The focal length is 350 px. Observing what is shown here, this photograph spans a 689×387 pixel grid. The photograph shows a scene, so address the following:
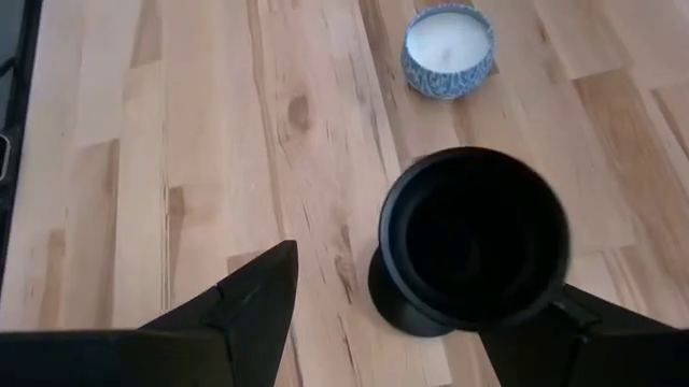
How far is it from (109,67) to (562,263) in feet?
1.301

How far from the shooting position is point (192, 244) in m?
0.258

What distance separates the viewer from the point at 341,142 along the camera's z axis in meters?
0.265

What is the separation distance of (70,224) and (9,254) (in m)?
0.055

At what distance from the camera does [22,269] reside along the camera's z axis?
0.273 m

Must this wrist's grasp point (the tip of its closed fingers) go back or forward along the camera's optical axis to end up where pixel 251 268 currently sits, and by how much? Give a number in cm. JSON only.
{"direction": "back", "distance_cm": 2.5}

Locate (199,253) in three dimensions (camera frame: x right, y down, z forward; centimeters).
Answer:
(-11.2, 4.3, 25.5)

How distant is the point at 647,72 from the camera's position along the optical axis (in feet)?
0.804

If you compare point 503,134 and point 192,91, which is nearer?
point 503,134

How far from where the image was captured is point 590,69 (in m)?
0.253

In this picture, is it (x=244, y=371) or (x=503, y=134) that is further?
(x=503, y=134)

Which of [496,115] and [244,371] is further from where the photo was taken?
[496,115]

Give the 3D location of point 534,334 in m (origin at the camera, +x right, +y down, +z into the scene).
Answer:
(0.037, 0.028, 0.070)

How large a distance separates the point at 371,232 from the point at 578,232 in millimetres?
133

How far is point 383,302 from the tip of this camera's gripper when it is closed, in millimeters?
120

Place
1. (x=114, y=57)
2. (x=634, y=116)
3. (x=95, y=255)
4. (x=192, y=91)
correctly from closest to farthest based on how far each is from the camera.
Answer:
(x=634, y=116) < (x=95, y=255) < (x=192, y=91) < (x=114, y=57)

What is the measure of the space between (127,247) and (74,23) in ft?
0.834

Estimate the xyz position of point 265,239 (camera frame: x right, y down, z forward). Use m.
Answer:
(-0.062, 0.032, 0.251)

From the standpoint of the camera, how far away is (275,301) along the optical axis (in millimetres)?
82

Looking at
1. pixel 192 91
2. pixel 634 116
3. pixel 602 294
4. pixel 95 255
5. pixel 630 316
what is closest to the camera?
pixel 630 316

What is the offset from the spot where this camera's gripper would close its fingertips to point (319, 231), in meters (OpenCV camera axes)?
(-0.033, 0.007, 0.138)

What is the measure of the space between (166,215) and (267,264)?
221mm

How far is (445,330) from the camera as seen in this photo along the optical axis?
0.696 ft

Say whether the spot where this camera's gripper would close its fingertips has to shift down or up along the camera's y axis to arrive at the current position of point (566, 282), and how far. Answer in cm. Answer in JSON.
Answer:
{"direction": "down", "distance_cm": 3.5}

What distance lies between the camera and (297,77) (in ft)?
0.946

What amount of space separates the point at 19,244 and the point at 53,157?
0.251 feet

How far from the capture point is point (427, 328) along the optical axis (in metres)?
0.211
